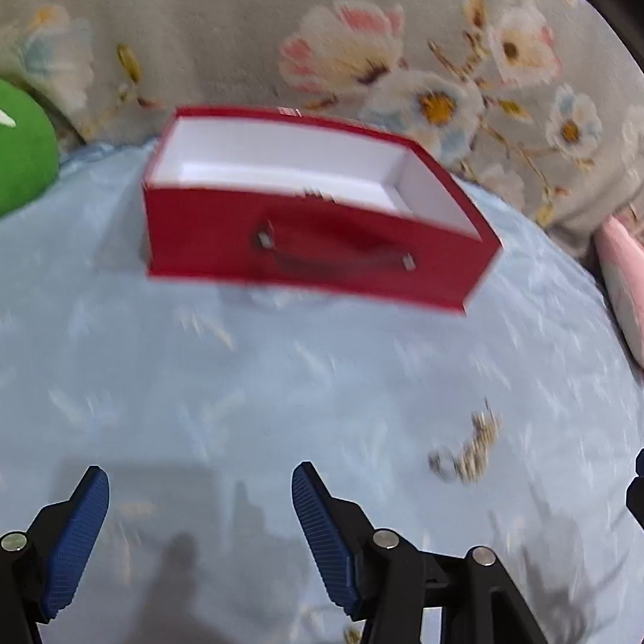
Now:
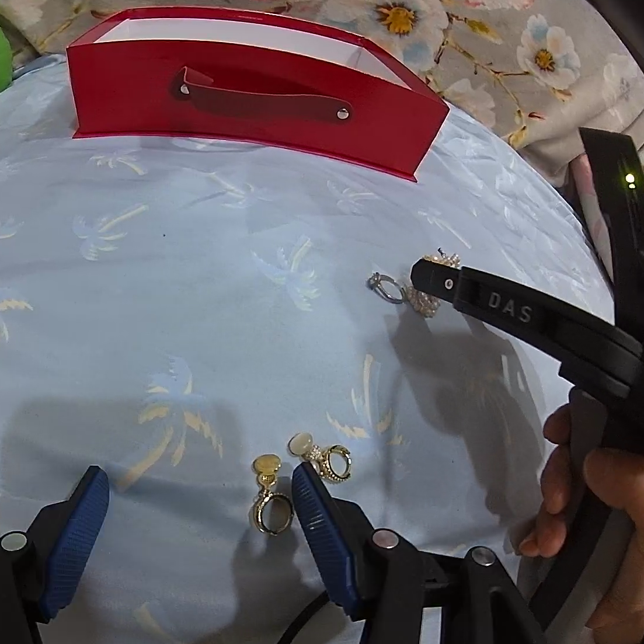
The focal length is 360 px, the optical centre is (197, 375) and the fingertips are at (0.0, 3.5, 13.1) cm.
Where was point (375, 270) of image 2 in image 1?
[435, 445]
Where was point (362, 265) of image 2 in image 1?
[426, 445]
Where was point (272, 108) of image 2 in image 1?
[347, 264]
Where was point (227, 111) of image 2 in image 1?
[306, 265]
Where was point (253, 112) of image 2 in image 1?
[329, 267]
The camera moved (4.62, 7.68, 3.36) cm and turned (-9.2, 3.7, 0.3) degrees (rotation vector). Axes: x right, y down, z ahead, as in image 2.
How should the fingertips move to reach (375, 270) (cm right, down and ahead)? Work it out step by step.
In image 1: (435, 445)
Lens distortion: too large to triangulate
Depth: about 18.9 cm
Right of the camera: about 10.6 cm
Down from the camera: about -6.2 cm
Offset = (right, down, depth) - fingertips = (10.6, -6.2, 18.9) - (0.0, 3.5, 13.1) = (10.6, -9.7, 5.8) cm
Between the fingers? no
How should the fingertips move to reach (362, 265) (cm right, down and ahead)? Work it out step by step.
In image 1: (426, 445)
Lens distortion: too large to triangulate
Depth: about 18.9 cm
Right of the camera: about 9.7 cm
Down from the camera: about -6.5 cm
Offset = (right, down, depth) - fingertips = (9.7, -6.5, 18.9) - (0.0, 3.5, 13.1) = (9.7, -10.0, 5.8) cm
Between the fingers? no
